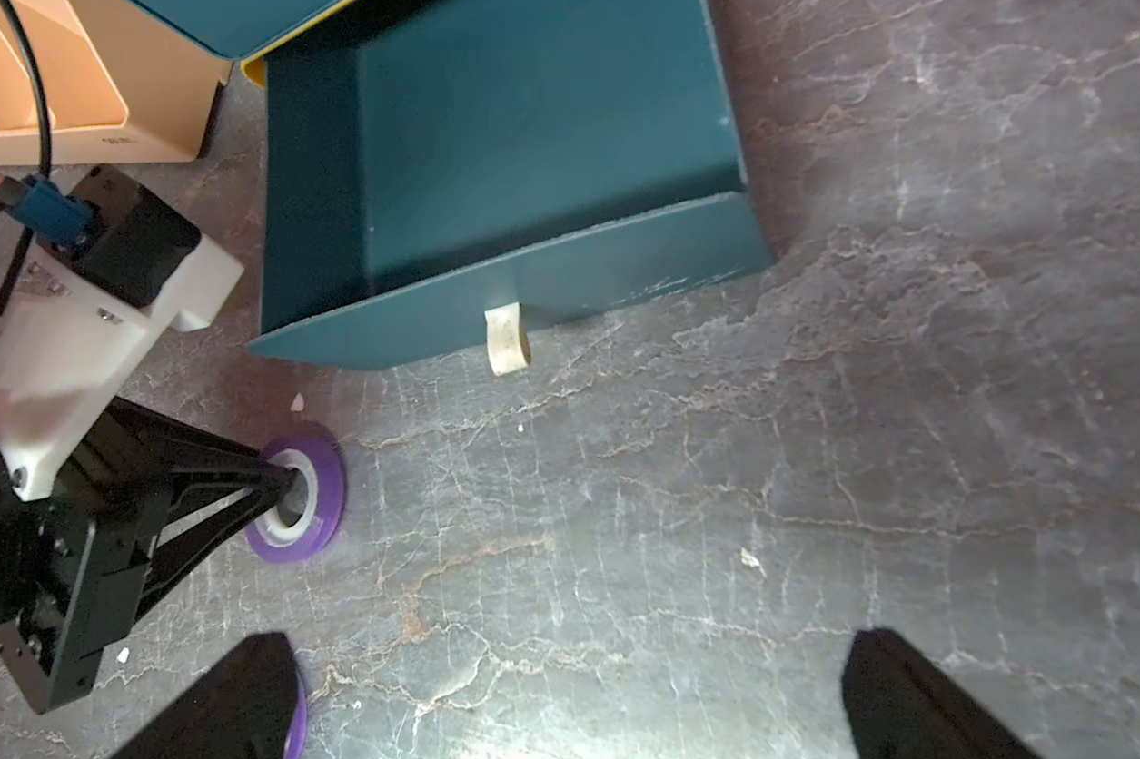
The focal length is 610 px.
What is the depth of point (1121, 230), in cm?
17.4
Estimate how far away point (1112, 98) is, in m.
0.182
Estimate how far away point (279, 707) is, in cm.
9.3
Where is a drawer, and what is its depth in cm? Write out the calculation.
Position in the image: (507, 142)
Edge pixels: (269, 158), (714, 44)
Apparent size = sqrt((714 - 269)**2 + (158 - 44)**2) = 459 px
True size ~ 18.6 cm
Depth = focal length * true size / apparent size = 610 * 18.6 / 459 = 24.7 cm
